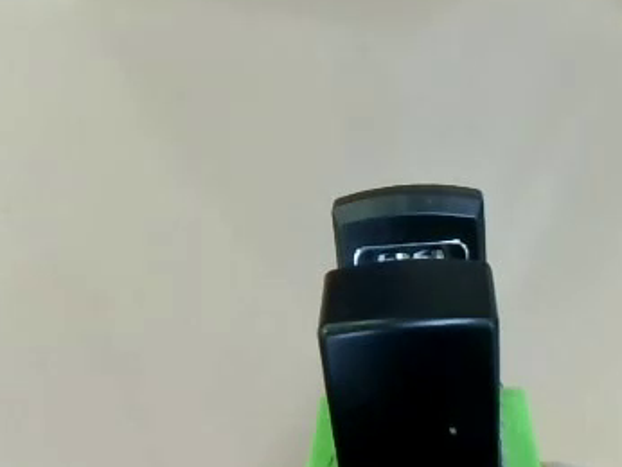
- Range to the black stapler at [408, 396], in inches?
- 4.3 inches.
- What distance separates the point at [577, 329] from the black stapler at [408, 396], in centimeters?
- 24.8 centimeters.
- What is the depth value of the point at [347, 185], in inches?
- 13.8 inches.
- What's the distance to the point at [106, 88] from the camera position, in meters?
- 0.377 meters.
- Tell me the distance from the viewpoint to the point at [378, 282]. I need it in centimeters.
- 11.7 centimeters.
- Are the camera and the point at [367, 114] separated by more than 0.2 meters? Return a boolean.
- True
